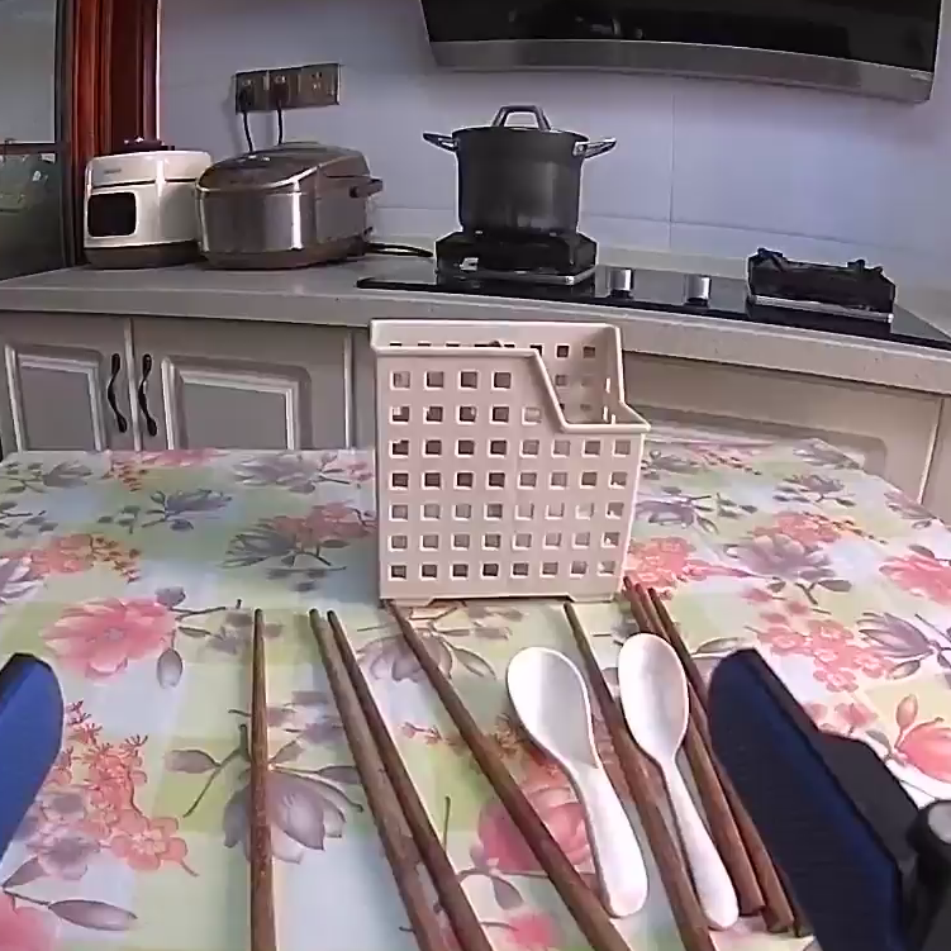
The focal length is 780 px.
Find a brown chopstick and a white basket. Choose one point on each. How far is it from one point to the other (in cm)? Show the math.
Brown chopstick: pixel (566, 880), depth: about 24.1 cm
White basket: pixel (510, 440), depth: about 40.3 cm
Offset in the image plane: about 15.6 cm
Depth offset = 40.3 - 24.1 = 16.2 cm
Straight-line distance = sqrt(offset in the image plane^2 + depth offset^2) = sqrt(15.6^2 + 16.2^2) = 22.5 cm
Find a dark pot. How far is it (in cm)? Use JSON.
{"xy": [517, 177], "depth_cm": 107.8}
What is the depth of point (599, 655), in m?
0.387
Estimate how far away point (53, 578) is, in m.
0.461
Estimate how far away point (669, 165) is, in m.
1.303
